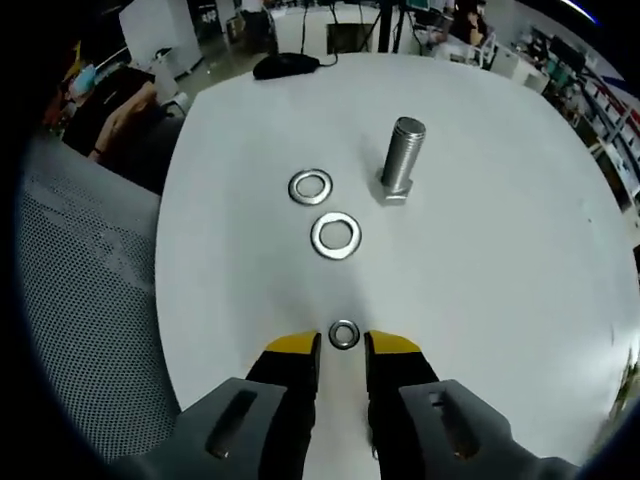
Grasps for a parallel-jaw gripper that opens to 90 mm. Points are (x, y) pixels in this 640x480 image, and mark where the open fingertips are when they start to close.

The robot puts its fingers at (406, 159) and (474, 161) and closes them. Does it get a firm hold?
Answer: No

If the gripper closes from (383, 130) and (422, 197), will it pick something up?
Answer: Yes

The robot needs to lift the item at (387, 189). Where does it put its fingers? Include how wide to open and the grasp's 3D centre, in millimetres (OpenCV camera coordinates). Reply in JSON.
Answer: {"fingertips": [[371, 149], [428, 171]], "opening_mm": 41, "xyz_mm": [44, -53, 129]}

